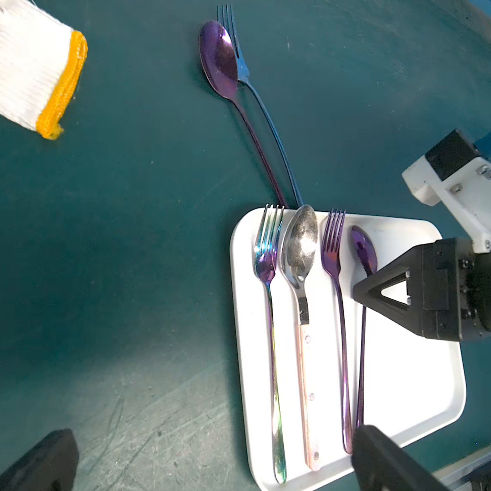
Operator: To separate the purple spoon at pixel column 363, row 250 from the gripper, is it good advice to move the purple spoon at pixel column 363, row 250 toward the camera image's right?
(a) no
(b) yes
Robot: b
Operator: In a left-to-right scan of the image, is the purple spoon at pixel column 363, row 250 met before or after the midpoint?
(a) after
(b) before
Robot: a
Operator: If y increases upward from the bottom of the image, is the y of the silver spoon at pixel column 299, row 253 minus the y of the blue fork at pixel column 243, row 71 positive or negative?
(a) negative
(b) positive
Robot: a
